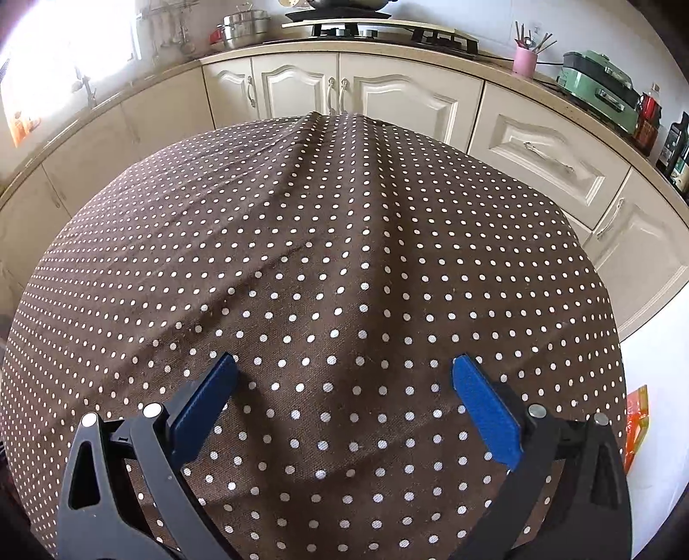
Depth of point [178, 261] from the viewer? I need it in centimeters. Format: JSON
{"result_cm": 14.5}

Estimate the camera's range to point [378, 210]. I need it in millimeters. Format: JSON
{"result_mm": 158}

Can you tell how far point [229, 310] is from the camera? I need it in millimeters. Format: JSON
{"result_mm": 126}

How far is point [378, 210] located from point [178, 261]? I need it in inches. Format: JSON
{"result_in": 5.1}

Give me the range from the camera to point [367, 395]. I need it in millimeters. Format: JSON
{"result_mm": 101}

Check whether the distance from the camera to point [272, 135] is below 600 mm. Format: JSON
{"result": true}

